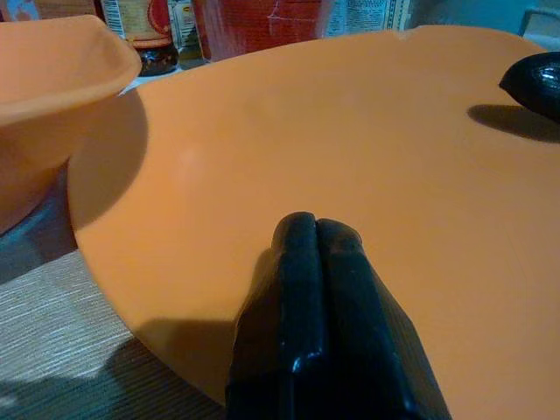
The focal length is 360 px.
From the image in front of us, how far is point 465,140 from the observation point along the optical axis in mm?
168

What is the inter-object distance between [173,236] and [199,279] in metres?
0.022

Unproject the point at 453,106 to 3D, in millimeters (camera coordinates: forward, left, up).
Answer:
(190, -90, 55)

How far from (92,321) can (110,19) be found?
0.955 feet

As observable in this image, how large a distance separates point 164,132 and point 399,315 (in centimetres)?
13.6

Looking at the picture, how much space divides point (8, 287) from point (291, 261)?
93 mm

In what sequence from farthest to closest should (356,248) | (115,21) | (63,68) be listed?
(115,21)
(63,68)
(356,248)

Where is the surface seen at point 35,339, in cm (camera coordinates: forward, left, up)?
(9.4, 6.7, -3.5)

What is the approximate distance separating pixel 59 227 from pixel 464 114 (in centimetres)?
19.0

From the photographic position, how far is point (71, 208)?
0.416ft

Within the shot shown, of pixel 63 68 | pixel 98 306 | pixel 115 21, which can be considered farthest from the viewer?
pixel 115 21

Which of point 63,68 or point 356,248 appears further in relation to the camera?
point 63,68

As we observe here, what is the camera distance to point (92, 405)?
8.4cm

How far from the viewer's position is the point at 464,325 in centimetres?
9.4

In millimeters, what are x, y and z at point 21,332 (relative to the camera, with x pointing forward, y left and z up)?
(96, 72, -34)

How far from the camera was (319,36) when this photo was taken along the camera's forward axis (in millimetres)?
291

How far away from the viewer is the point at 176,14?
1.044ft

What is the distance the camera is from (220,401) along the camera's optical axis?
8.4cm

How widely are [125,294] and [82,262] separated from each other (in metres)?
0.020

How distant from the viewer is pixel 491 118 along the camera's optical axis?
178mm

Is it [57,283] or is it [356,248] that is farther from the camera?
[57,283]

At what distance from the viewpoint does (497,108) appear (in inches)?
7.16

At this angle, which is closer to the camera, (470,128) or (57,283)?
(57,283)
